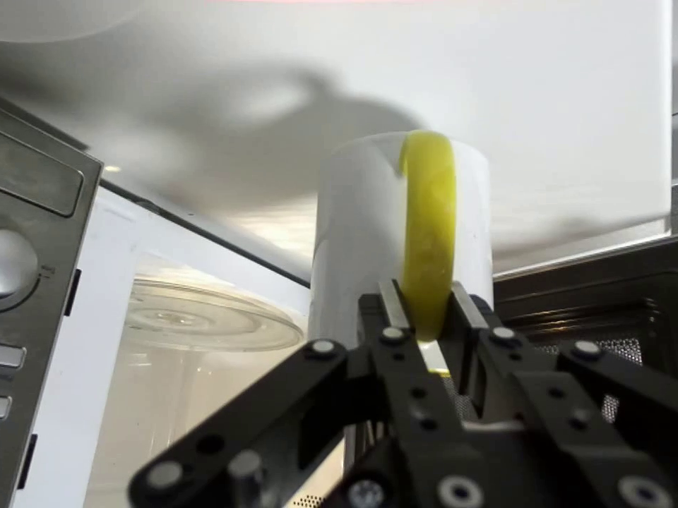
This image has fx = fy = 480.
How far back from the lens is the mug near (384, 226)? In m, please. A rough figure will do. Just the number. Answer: 0.17
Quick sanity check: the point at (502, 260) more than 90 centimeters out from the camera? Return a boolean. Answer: False
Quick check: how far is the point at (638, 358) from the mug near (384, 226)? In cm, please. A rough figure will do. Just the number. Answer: 26
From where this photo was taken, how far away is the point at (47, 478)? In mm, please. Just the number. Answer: 248
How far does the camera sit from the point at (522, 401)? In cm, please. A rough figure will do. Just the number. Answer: 10
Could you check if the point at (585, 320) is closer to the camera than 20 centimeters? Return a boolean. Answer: False
